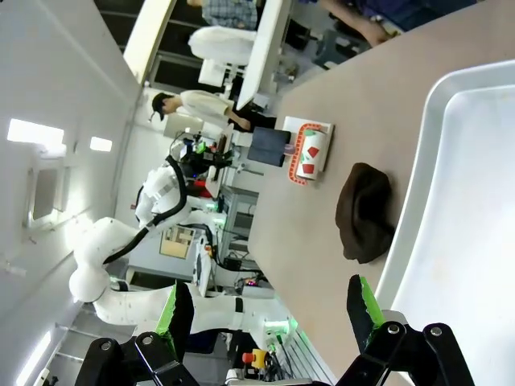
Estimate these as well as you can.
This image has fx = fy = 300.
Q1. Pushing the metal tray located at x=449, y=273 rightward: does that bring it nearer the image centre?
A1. No.

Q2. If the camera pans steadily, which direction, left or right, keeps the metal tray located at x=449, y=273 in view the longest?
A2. Right.

